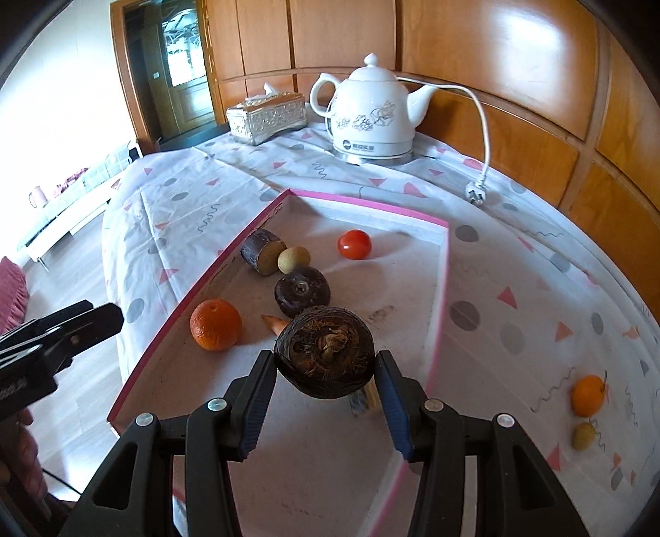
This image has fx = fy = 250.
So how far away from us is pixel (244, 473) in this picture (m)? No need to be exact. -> about 0.12 meters
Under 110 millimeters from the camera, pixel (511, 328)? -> no
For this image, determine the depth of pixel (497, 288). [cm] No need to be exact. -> about 21 centimeters
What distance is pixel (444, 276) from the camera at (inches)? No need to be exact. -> about 7 inches
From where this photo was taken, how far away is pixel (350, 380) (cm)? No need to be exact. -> about 11 centimeters
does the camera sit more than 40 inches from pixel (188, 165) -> no
